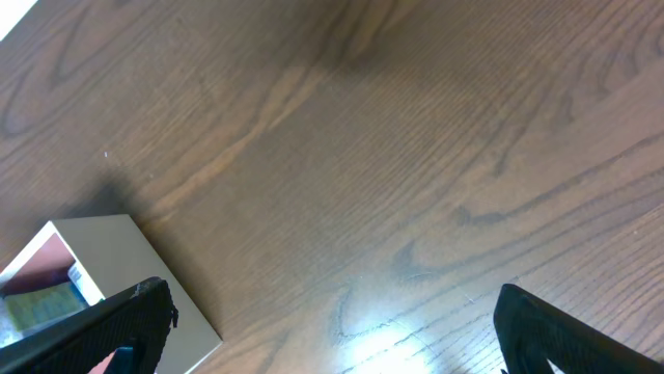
Operator: Would the hand remain short of the box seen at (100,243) following a 5 inches forward move along its axis?
Robot: yes
Operator: The box sideways from the fingers: how far?
Robot: Just about 9.1 inches to the left.
